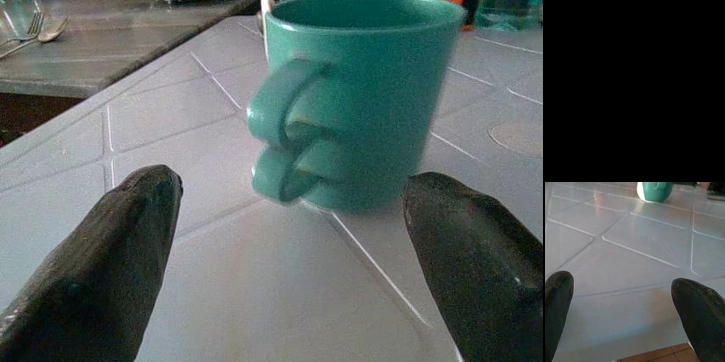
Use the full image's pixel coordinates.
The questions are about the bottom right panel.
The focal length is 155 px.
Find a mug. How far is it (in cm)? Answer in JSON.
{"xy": [654, 190], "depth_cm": 31.5}
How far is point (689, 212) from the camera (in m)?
0.290
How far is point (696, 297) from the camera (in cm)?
7.6
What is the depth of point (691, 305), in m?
0.078
